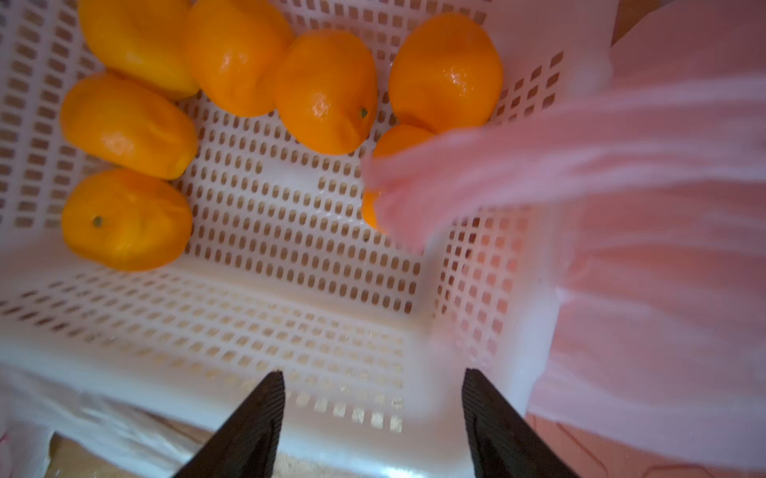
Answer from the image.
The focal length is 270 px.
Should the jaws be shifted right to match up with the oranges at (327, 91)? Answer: No.
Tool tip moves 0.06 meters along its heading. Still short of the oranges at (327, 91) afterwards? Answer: Yes.
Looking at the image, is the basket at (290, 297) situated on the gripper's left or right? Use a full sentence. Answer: From the hand's current position, the basket at (290, 297) is to the left.
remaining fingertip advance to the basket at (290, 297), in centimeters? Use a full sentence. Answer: For the fingertips to be even with the basket at (290, 297), the arm must advance 12 centimeters.
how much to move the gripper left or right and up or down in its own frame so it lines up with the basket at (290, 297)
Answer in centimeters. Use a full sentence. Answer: To line the gripper up with the basket at (290, 297) in its own frame, it should move 7 centimeters to the left and 6 centimeters down.
